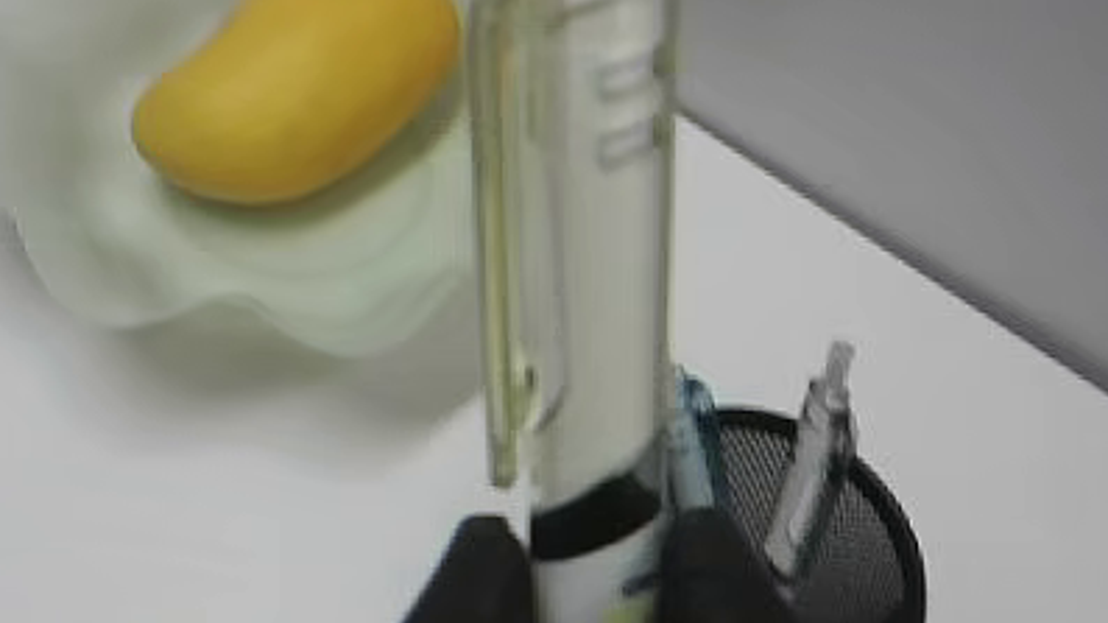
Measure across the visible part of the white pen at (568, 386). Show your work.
Actual size ≈ 1.5 cm
Opposite edges: (487, 386), (674, 387)
Size in the image = √((674 - 487)² + (387 - 386)²) = 187 px
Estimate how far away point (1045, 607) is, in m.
0.43
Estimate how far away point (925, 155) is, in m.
0.48
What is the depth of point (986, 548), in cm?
43.5
